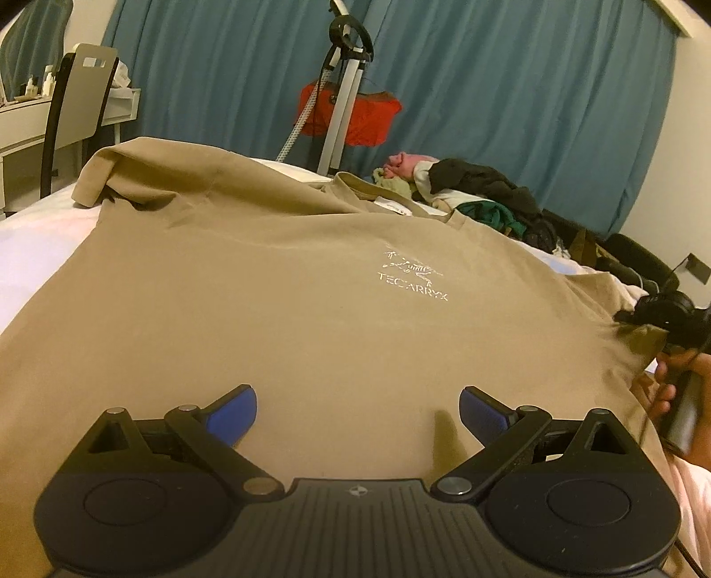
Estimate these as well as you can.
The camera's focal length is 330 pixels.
From the viewpoint of this shot, is the blue curtain @ (x=511, y=89) under 560 millimetres away? (yes/no)
No.
In this picture, how far from the camera is the red cloth @ (x=373, y=122), in millimetres? Say it as you would aloud.
One thousand twenty-five millimetres.
Between the surface at (x=195, y=270) and the surface at (x=526, y=141), what's closest to the camera?
The surface at (x=195, y=270).
Let me know the depth of the surface at (x=213, y=187). Use millimetres. Say it as you would aloud.
Two hundred seventy millimetres.
Please tell me the depth of the tan T-shirt @ (x=289, y=303) as seen from the camera. Use millimetres. Say it as you would aloud.
Two hundred two millimetres.
